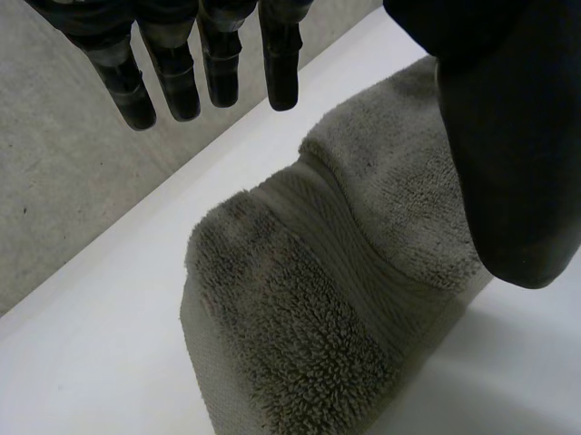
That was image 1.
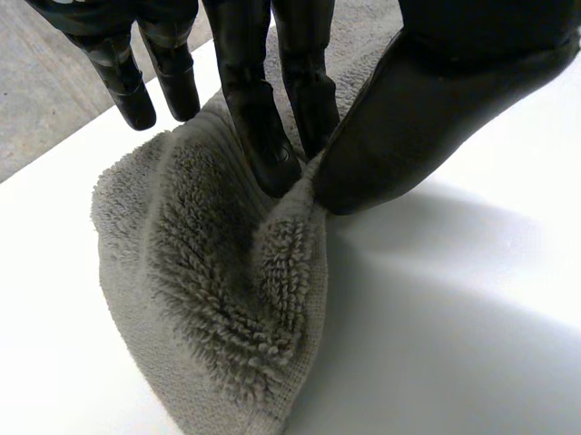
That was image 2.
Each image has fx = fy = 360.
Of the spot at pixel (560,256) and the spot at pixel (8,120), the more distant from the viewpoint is the spot at pixel (8,120).
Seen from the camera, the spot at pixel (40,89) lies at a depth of 51.6 cm.
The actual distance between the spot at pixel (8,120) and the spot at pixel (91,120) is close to 10.6 cm.
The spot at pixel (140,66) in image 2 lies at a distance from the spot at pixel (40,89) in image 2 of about 15.4 cm.
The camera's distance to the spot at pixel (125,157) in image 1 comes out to 60.9 cm.
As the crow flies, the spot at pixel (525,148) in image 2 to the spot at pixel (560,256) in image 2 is 7.8 cm.
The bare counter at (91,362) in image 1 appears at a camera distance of 26.3 cm.
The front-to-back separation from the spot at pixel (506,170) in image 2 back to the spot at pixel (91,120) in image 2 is 37.5 cm.
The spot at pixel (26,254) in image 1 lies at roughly 54.8 cm from the camera.
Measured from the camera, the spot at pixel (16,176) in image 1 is 52.8 cm away.
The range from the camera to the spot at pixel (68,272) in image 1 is 52.3 cm.
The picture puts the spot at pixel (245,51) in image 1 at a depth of 70.3 cm.
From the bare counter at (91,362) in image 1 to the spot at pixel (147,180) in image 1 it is 42.5 cm.
